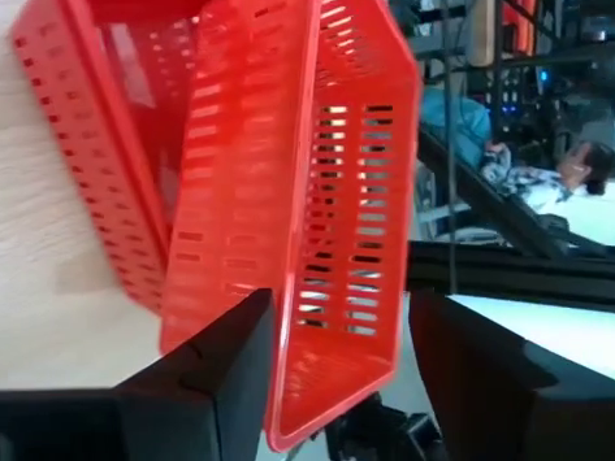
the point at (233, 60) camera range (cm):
13.7
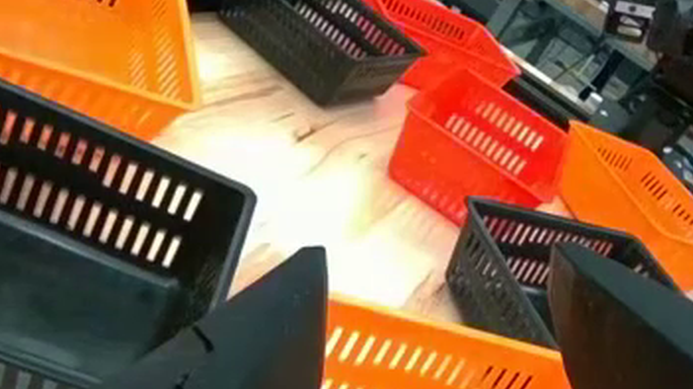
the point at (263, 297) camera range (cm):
8.5
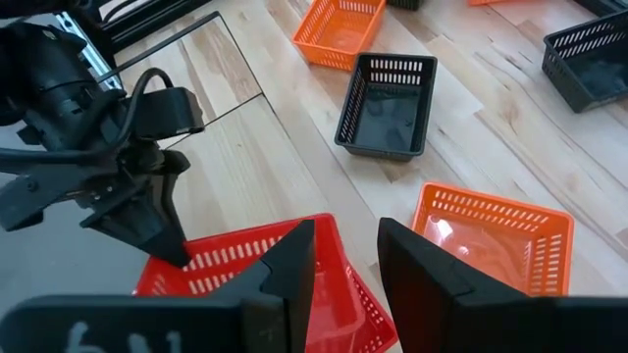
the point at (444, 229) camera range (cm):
40.0
